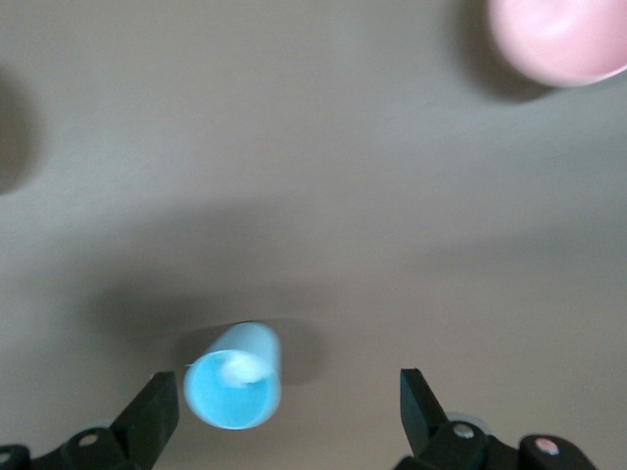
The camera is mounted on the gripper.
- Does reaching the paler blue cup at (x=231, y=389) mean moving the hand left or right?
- Pretty sure it's left.
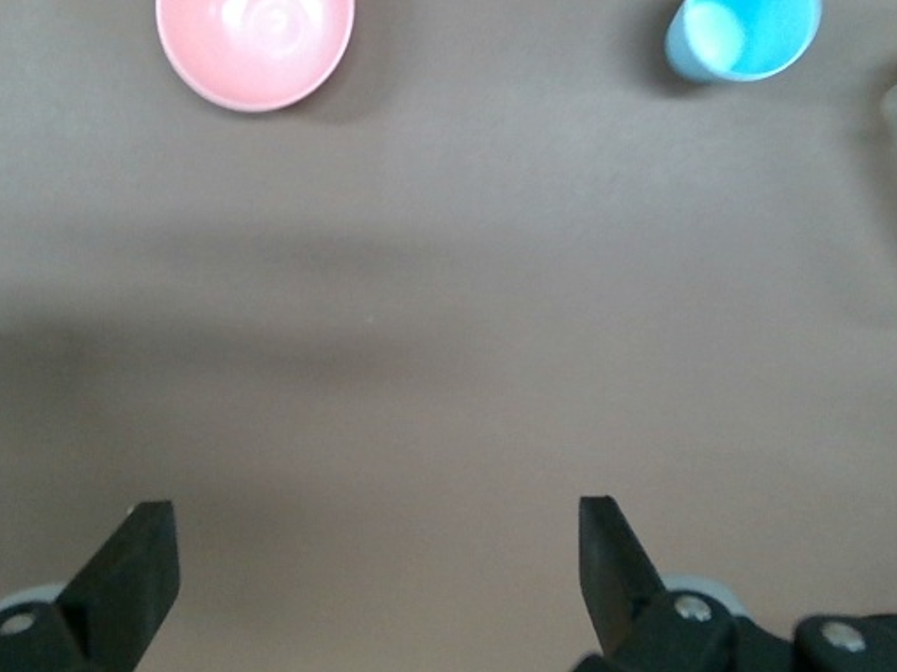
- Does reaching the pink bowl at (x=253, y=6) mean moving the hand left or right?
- Pretty sure it's left.
